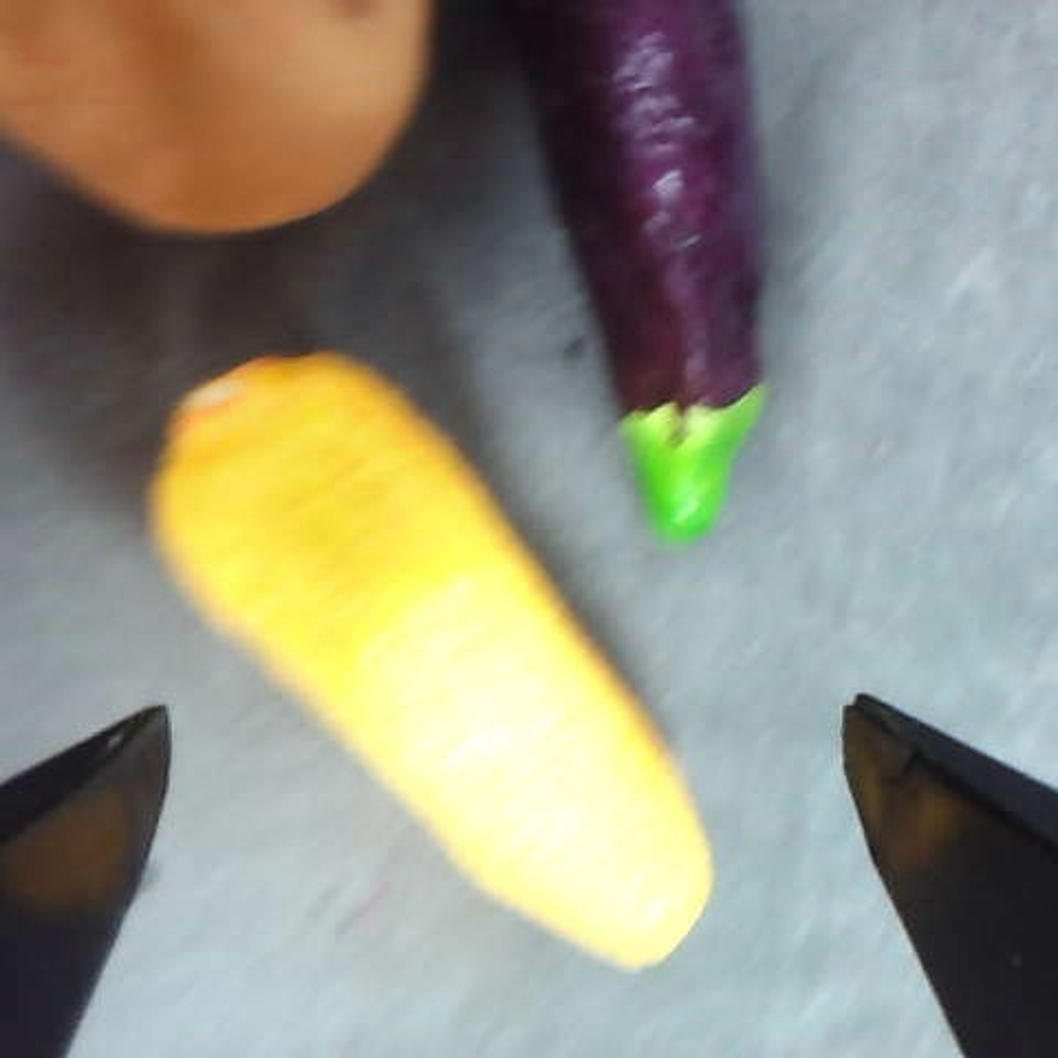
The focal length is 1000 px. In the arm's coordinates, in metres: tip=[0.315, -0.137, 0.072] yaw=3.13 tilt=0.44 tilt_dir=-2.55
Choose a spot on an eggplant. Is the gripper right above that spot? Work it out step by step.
Eggplant: at (642, 93)
Going straight down, the gripper lands at: (459, 692)
Offset right in the picture ≈ 0.033 m
Offset up in the picture ≈ 0.092 m
Picture right, in the arm's axes = (cos(yaw), sin(yaw)) = (cos(3.13), sin(3.13)) = (-1.000, 0.012)
Picture up, in the arm's axes = (-sin(yaw), cos(yaw)) = (-0.012, -1.000)
Move = offset right × picture right + offset up × picture up = 0.033 × (-1.000, 0.012) + 0.092 × (-0.012, -1.000) = (-0.034, -0.092) m
Target = tip + move = (0.315, -0.137) + (-0.034, -0.092) = (0.281, -0.229) m
Distance to move = √((-0.034)² + (-0.092)²) = 0.098 m
Lined up (within 0.02 m)? 0.098 ≥ 0.02, so no
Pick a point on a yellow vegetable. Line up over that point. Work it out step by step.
Yellow vegetable: at (333, 534)
Going straight down, the gripper lands at: (459, 692)
Offset right in the picture ≈ -0.018 m
Offset up in the picture ≈ 0.025 m
Picture right, in the arm's axes = (cos(yaw), sin(yaw)) = (cos(3.13), sin(3.13)) = (-1.000, 0.012)
Picture up, in the arm's axes = (-sin(yaw), cos(yaw)) = (-0.012, -1.000)
Move = offset right × picture right + offset up × picture up = -0.018 × (-1.000, 0.012) + 0.025 × (-0.012, -1.000) = (0.018, -0.025) m
Target = tip + move = (0.315, -0.137) + (0.018, -0.025) = (0.333, -0.162) m
Distance to move = √(0.018² + (-0.025)²) = 0.031 m
Already lined up (within 0.02 m)? 0.031 ≥ 0.02, so no
